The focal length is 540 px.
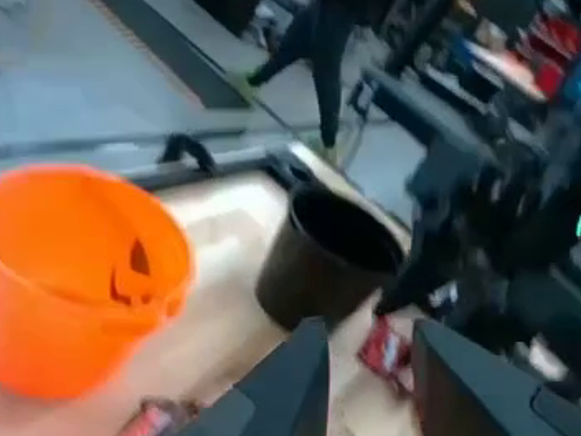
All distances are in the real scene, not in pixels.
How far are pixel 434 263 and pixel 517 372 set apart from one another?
0.29 meters

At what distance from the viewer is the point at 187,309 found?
0.53m

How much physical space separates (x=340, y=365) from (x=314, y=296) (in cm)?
9.2

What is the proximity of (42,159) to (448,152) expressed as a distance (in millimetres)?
2023

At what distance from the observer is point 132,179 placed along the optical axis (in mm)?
623

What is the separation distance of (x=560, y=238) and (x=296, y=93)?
3.84 meters

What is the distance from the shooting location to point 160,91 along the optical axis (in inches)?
117.65

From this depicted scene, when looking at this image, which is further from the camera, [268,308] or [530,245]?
[268,308]

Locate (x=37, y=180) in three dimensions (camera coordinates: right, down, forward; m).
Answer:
(-0.182, -0.026, 0.398)

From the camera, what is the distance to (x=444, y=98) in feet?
4.03

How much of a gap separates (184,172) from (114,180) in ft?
0.87

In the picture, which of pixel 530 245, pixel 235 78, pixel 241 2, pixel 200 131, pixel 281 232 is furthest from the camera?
pixel 241 2

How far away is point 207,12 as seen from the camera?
4531 millimetres

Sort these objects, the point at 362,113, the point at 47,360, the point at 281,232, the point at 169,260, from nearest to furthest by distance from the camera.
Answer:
the point at 47,360 → the point at 169,260 → the point at 281,232 → the point at 362,113

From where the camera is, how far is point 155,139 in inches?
101.05

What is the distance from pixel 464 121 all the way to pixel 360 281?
777 millimetres

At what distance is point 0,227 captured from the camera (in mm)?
383

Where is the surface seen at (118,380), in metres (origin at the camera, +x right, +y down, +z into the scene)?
(-0.137, 0.130, 0.427)

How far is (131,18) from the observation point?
11.820 feet

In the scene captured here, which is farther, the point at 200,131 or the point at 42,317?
the point at 200,131

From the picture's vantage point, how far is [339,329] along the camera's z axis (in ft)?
2.03

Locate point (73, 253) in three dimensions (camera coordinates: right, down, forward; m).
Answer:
(-0.178, 0.030, 0.451)

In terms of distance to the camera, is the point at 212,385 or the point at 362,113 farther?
the point at 362,113
